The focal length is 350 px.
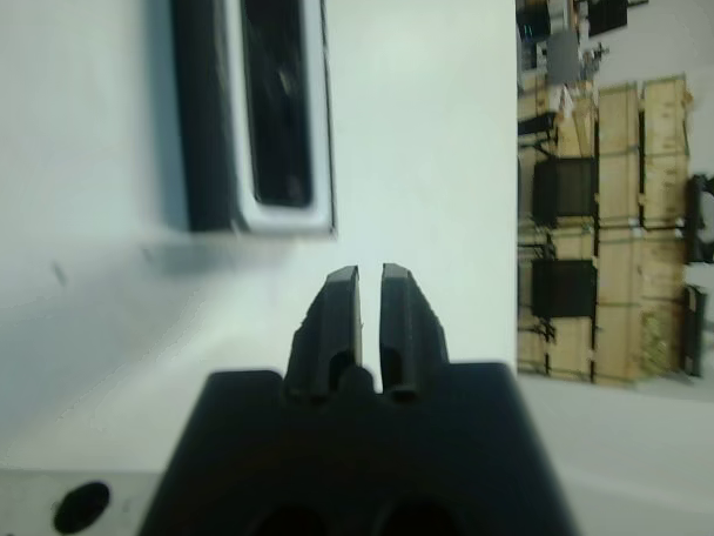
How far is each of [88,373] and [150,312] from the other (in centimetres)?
2.1

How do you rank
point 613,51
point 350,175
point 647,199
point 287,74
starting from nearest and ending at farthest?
1. point 287,74
2. point 350,175
3. point 647,199
4. point 613,51

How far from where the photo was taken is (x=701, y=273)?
2354 millimetres

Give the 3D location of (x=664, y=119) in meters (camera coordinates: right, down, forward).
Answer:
(2.165, -1.050, 2.407)

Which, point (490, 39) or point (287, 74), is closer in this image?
point (287, 74)

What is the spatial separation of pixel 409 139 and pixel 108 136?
190 millimetres

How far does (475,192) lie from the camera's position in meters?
0.381

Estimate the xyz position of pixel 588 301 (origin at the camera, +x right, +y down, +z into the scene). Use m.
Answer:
(1.553, 0.224, 2.274)

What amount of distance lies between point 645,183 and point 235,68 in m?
3.178

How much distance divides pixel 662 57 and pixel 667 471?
3.323m

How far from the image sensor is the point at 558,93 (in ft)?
7.639

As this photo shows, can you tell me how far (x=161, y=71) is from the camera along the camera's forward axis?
10.6cm

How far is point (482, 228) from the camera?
0.406 m

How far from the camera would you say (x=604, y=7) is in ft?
10.057

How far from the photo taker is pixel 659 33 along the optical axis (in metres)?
2.990

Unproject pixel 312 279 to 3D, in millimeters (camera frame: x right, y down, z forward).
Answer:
(-20, 5, 162)

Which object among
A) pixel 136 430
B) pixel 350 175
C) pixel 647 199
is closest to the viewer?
pixel 136 430

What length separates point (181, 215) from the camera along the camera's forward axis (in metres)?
0.111

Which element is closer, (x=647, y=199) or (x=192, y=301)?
(x=192, y=301)

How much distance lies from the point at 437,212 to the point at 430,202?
0.016 meters

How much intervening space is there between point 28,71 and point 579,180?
278.6 cm

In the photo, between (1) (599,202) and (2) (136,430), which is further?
(1) (599,202)

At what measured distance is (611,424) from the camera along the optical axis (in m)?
2.127
